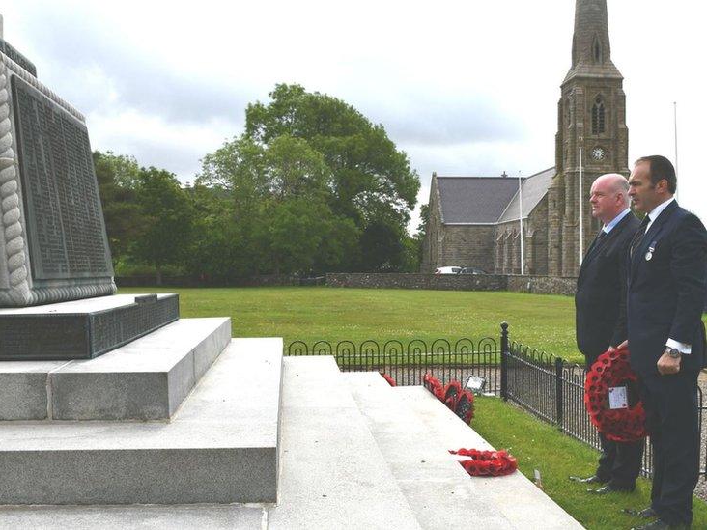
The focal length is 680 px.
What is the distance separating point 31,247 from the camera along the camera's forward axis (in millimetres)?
5648

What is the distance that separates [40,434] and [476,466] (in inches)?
134

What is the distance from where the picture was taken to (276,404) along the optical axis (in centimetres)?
495

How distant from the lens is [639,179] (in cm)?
467

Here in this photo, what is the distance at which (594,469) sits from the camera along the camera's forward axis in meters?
6.53

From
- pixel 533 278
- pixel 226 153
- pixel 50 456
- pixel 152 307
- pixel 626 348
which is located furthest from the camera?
pixel 226 153

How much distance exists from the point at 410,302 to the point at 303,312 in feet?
28.7

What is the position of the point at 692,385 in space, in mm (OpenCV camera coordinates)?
(2219, 790, 4520)

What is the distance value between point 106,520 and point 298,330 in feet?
52.1

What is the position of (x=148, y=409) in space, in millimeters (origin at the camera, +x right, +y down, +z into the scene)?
(-1329, 938, 4346)

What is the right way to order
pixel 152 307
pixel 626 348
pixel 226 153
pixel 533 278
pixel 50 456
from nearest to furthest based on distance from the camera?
pixel 50 456 → pixel 626 348 → pixel 152 307 → pixel 533 278 → pixel 226 153

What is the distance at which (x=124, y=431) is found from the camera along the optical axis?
4.11 metres

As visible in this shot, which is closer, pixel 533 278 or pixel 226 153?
pixel 533 278

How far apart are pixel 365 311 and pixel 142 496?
78.5ft

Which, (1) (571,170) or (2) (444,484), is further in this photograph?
(1) (571,170)

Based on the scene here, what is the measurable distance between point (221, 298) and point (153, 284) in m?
27.5

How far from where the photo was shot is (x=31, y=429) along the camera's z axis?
4.15 m

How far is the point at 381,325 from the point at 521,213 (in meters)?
42.3

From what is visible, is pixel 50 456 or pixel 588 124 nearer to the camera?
pixel 50 456

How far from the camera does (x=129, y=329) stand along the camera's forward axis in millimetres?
5964

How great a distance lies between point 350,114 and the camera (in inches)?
2560

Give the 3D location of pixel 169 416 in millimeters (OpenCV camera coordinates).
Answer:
(-1201, 990, 4386)

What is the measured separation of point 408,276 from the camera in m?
52.7
